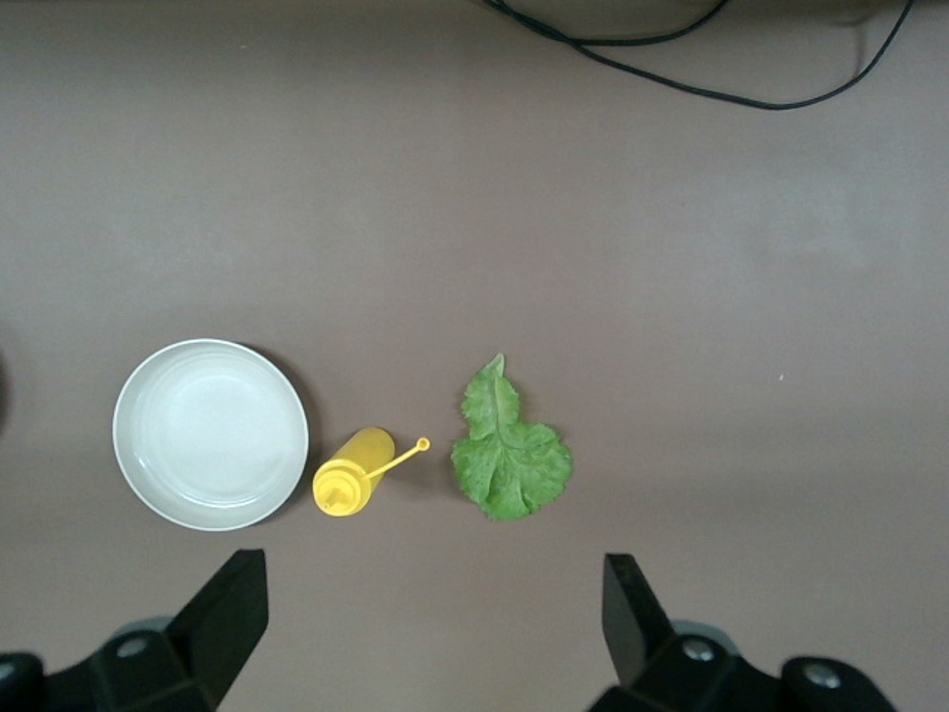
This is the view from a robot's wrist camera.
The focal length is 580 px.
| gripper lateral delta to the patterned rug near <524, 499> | not in view |
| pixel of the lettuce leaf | <510, 448> |
